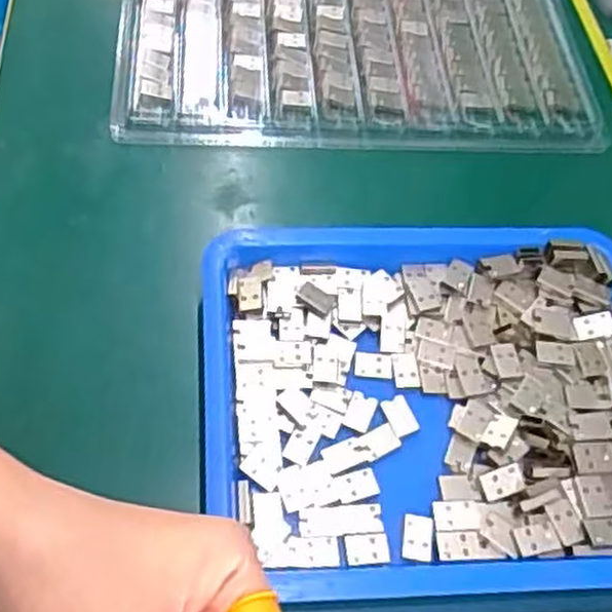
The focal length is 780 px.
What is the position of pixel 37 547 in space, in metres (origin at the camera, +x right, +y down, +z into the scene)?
(-0.080, 0.072, 0.236)

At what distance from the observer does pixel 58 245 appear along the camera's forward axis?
409 mm

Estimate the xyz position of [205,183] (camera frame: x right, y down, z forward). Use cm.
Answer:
(-5.7, -6.9, 43.6)

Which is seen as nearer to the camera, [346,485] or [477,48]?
[346,485]

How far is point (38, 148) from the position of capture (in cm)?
44.5

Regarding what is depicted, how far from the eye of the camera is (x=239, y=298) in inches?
15.02

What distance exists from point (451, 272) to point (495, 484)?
0.11 meters

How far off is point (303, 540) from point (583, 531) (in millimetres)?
117

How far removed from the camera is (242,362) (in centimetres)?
36.9

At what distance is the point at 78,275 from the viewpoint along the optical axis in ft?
1.32

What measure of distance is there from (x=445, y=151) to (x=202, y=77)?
15.3cm

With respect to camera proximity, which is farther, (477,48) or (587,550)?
(477,48)

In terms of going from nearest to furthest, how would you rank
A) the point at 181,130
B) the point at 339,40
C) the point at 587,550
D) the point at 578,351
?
1. the point at 587,550
2. the point at 578,351
3. the point at 181,130
4. the point at 339,40

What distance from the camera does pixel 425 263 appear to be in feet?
1.33

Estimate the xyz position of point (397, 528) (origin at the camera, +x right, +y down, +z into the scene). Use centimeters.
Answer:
(3.9, 9.4, 34.6)

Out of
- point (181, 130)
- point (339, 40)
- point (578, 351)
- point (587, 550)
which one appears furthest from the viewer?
point (339, 40)

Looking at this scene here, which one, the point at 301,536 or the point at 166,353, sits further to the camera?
the point at 166,353

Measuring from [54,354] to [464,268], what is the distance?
8.24 inches

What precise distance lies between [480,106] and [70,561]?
0.36 metres

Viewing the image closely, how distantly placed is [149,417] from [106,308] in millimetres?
60

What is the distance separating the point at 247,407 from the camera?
0.36 m

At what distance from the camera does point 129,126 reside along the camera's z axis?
0.44 m

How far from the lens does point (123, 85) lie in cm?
45.8
